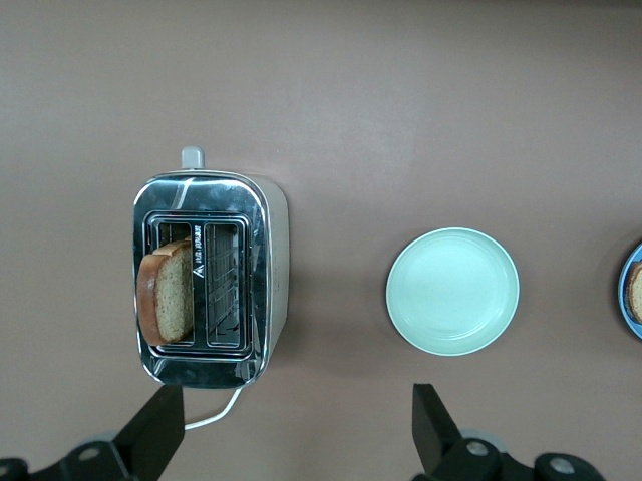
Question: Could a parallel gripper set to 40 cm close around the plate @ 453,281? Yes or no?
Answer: Yes.

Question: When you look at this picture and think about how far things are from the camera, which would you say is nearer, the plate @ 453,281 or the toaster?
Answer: The toaster.

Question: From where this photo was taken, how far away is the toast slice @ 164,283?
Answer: About 40.0 cm.

